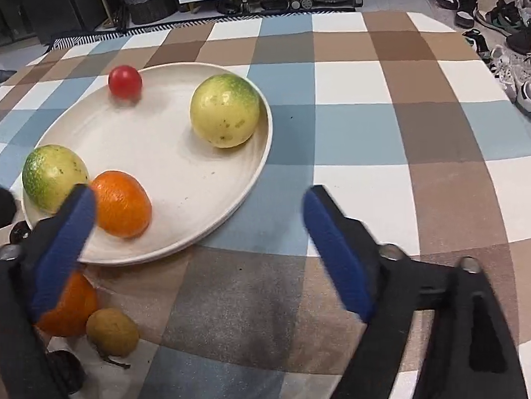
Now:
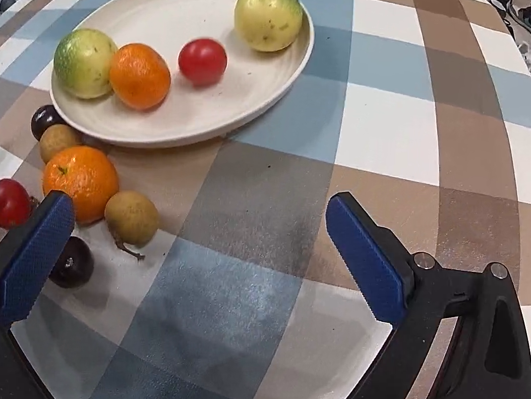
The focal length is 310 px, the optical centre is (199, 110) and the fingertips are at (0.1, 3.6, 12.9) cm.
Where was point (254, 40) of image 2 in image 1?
[213, 140]
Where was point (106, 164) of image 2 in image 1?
[83, 283]
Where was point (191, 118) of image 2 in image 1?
[160, 230]
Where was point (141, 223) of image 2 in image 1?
[121, 338]
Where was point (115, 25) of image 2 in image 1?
[79, 132]
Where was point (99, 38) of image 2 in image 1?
[63, 157]
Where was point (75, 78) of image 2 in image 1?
[45, 200]
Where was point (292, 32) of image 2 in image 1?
[249, 125]
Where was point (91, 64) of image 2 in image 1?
[58, 187]
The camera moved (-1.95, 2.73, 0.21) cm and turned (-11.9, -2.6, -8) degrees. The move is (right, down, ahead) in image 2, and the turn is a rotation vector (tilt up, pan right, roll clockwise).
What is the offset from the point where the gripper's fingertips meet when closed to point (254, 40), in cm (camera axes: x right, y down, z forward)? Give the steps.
In image 1: (213, 140)
Lens distortion: small
With the camera's turn undone = (213, 140) rotated by (11.9, 2.6, 8) degrees = (227, 78)
Shift in y = 78 - 40 = 38 px
Pixels from centre = 78 - 110 = -32 px
Depth = (focal length × move down - pixels from centre × move ahead) / shift = (310 × 2.73 - (-32) × 0.21) / 38 = (846.3 - (-6.72)) / 38 = 853.02 / 38 = 22.4 cm
Right of the camera ≈ 4.1 cm
Down from the camera ≈ -5.2 cm
Offset = (right, down, depth) - fingertips = (4.1, -5.2, 22.4) - (0.1, 3.6, 12.9) = (4.0, -8.8, 9.5) cm
Is that point where the fingertips would close? no
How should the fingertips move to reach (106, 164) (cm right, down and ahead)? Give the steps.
In image 1: (83, 283)
Lens distortion: too large to triangulate
Depth by eye ≈ 16.6 cm
Right of the camera ≈ -5.2 cm
Down from the camera ≈ 3.0 cm
Offset = (right, down, depth) - fingertips = (-5.2, 3.0, 16.6) - (0.1, 3.6, 12.9) = (-5.3, -0.6, 3.7) cm
Is that point where the fingertips would close? no
